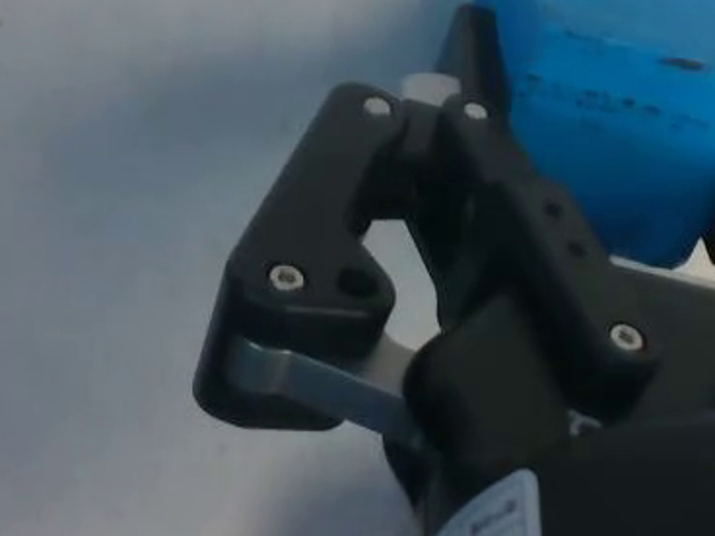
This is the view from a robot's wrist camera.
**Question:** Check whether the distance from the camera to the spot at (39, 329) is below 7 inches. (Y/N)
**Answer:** N

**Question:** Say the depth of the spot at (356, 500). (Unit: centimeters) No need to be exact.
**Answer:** It's roughly 37 centimeters from the lens.

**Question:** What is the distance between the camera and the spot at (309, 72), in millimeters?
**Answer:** The spot at (309, 72) sits about 268 millimeters away.

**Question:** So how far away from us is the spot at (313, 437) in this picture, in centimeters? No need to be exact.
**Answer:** Maybe 35 centimeters.

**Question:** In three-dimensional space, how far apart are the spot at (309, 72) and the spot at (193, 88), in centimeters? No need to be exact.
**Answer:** My estimate is 3 centimeters.

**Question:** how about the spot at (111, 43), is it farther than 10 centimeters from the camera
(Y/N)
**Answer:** Y

